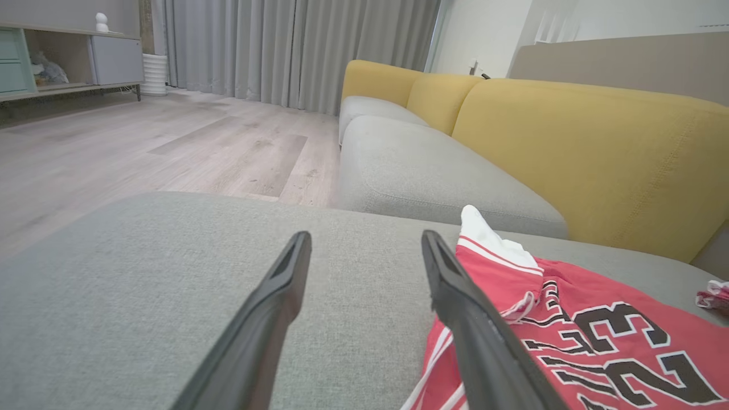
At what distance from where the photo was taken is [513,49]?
1.659 meters

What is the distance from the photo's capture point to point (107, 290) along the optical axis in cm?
21.5

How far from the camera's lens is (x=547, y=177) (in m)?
0.854

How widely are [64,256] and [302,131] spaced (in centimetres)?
230.5

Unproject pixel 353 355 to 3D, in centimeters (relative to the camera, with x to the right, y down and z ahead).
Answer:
(-0.8, 9.8, 19.8)

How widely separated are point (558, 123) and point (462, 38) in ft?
6.667

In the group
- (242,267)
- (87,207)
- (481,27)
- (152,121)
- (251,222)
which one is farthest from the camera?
(481,27)

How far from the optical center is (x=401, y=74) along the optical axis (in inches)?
101.36

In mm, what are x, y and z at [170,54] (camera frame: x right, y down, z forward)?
(-2166, -1817, 2986)

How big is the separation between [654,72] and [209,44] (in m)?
3.704

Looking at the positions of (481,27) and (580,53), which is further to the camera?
(481,27)

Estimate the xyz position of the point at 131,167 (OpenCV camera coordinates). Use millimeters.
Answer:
(-1039, -223, 1199)

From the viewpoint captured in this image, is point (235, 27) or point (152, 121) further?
point (235, 27)

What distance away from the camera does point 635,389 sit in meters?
0.207

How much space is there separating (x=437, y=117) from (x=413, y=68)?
1926mm

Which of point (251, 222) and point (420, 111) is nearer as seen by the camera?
point (251, 222)

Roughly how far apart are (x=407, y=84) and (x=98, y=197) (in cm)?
241.4

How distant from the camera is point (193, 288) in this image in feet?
0.749

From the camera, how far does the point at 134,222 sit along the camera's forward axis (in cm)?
30.9

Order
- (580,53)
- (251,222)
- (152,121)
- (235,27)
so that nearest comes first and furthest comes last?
(251,222)
(580,53)
(152,121)
(235,27)

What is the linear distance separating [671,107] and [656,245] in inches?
12.48

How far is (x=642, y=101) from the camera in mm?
644

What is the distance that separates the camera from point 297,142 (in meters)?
2.071
